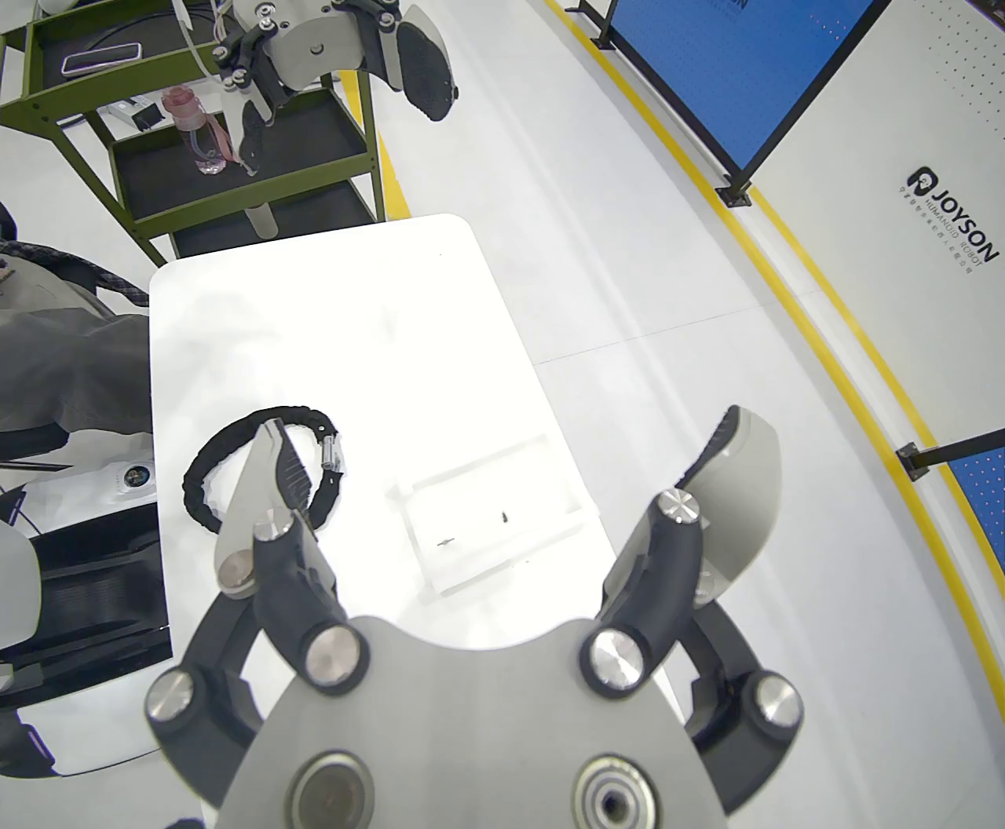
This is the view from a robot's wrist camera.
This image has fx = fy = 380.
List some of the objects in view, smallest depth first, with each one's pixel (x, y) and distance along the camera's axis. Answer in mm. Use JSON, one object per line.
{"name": "clear plastic tray", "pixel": [464, 524], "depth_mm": 544}
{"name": "pink water bottle", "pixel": [208, 143], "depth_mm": 926}
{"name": "green utility cart", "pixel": [319, 170], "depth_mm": 961}
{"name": "blue partition panel", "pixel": [740, 67], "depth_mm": 1624}

